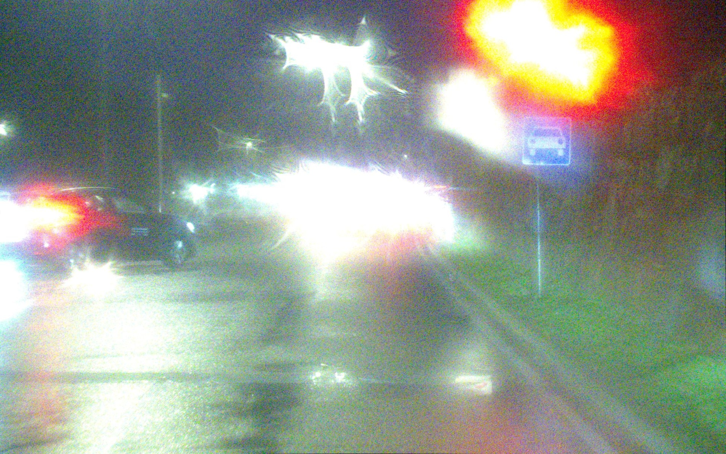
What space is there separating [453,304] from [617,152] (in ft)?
9.11

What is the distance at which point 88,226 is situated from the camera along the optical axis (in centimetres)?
2327

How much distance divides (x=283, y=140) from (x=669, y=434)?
230 ft

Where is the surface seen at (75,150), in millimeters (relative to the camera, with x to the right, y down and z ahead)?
(-5742, -1433, 26064)

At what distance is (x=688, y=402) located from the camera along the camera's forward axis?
8.47 m

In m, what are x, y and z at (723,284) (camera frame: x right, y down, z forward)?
(2.84, 0.48, 10.13)

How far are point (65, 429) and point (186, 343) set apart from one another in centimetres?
470

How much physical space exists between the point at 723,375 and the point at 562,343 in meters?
3.30

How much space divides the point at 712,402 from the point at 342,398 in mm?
2733

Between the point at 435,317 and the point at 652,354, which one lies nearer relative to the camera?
the point at 652,354

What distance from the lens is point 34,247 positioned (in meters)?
22.5

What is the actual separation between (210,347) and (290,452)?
4866 millimetres

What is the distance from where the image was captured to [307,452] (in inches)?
301

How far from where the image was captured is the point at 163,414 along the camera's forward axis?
8.77 meters

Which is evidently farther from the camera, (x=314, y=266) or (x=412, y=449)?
(x=314, y=266)

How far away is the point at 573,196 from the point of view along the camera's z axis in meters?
16.2

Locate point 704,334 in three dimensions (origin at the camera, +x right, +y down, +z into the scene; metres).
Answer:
(2.73, 0.88, 10.28)

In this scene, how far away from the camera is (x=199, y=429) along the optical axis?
328 inches

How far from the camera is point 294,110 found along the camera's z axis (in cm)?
7705

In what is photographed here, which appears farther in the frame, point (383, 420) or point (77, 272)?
point (77, 272)

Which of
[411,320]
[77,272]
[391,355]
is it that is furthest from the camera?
[77,272]

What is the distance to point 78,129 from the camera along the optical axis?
26.1m

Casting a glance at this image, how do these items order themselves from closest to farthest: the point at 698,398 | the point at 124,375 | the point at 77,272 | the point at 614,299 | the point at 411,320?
the point at 698,398, the point at 124,375, the point at 614,299, the point at 411,320, the point at 77,272
